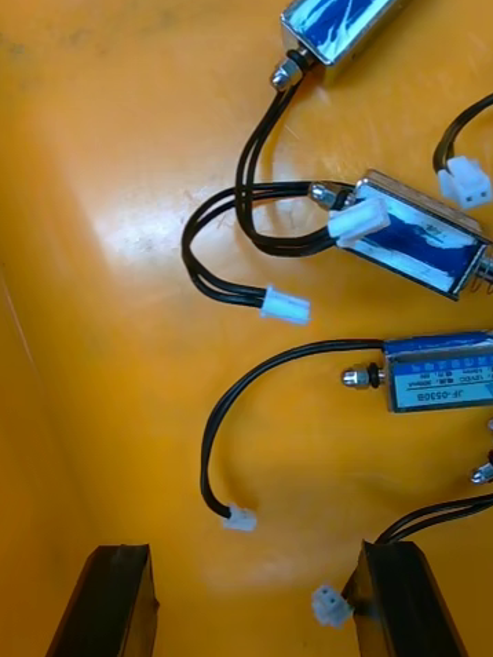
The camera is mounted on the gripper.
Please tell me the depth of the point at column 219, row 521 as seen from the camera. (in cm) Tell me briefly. From where the picture was taken, the point at column 219, row 521 is about 15.0cm away.
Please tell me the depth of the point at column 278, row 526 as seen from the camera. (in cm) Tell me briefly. From where the picture was taken, the point at column 278, row 526 is about 14.6cm away.
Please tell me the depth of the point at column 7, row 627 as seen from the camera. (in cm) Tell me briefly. From where the picture was taken, the point at column 7, row 627 is about 12.7cm away.
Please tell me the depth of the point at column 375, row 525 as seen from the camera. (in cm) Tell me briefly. From where the picture was taken, the point at column 375, row 525 is about 14.1cm away.
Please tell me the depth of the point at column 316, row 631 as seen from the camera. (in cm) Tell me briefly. From where the picture was taken, the point at column 316, row 631 is about 14.9cm away.
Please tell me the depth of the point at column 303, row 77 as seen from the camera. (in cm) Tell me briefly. From where the picture was taken, the point at column 303, row 77 is about 12.1cm away.
